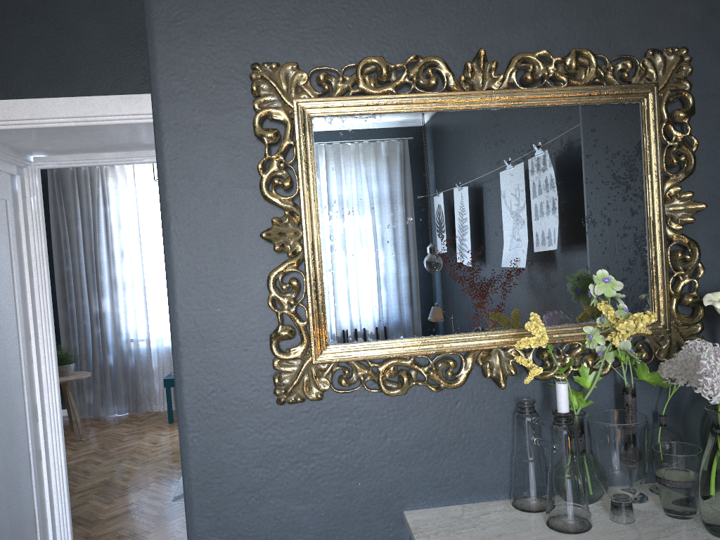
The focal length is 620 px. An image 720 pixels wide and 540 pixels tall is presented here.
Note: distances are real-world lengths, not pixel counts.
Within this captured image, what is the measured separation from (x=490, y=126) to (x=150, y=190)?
608 centimetres

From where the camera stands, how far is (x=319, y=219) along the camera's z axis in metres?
1.42

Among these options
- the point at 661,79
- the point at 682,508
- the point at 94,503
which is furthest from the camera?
the point at 94,503

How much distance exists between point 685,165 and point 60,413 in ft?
10.6

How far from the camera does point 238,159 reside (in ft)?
4.65

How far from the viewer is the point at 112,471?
499cm

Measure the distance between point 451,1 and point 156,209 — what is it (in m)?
5.96

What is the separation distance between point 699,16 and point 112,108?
2.02 metres

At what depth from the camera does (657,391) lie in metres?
1.54

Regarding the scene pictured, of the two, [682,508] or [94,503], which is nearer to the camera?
[682,508]

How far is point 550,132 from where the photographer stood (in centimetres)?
147

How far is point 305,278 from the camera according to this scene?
141cm

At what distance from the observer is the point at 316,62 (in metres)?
1.43

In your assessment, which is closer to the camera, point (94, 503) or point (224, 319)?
point (224, 319)

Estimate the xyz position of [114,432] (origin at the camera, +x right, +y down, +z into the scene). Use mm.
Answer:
(-2444, 1520, 6201)

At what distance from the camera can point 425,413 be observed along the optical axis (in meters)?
1.48

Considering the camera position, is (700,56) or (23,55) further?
(23,55)

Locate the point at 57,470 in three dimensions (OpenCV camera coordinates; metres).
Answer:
(-1.64, 1.03, 3.38)

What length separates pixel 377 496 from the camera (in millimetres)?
1474

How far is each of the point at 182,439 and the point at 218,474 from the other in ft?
0.38

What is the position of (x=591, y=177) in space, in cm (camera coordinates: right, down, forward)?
(55, -24, 148)

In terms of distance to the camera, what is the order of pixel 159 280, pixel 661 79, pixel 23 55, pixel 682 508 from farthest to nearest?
pixel 159 280 > pixel 23 55 > pixel 661 79 > pixel 682 508

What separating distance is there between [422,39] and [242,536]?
123cm
